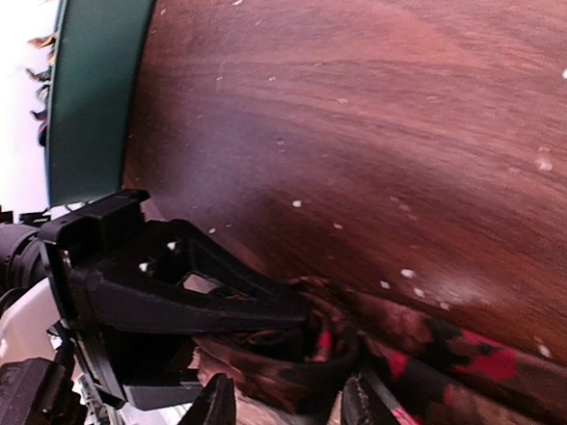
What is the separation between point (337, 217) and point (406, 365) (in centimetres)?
5.9

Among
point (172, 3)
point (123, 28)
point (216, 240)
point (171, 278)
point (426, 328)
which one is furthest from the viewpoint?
point (123, 28)

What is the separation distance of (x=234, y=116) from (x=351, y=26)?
7.8 centimetres

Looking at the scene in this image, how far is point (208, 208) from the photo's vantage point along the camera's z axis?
19.0 centimetres

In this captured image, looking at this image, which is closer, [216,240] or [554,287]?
[554,287]

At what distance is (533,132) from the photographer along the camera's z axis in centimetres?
6.7

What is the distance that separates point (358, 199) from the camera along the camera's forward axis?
0.370ft

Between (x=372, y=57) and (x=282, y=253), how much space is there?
3.53 inches

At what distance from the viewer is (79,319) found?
0.109 m

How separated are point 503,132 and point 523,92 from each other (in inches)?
0.50

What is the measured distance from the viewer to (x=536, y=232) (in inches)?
2.72

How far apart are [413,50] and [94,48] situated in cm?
26.4

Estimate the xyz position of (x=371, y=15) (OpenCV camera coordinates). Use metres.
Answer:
(0.031, -0.069, 0.098)

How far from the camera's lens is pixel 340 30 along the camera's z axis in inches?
4.29

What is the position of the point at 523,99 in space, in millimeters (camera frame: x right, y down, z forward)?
(64, -30, 68)

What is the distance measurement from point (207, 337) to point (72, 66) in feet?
0.848

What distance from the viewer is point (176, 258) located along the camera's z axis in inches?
5.41

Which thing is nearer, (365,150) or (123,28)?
(365,150)

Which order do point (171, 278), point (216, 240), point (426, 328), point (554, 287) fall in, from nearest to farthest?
point (554, 287)
point (426, 328)
point (171, 278)
point (216, 240)

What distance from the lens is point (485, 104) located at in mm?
76

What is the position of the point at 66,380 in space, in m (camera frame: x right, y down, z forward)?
(-0.072, 0.055, 0.081)

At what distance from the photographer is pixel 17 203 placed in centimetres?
55.4
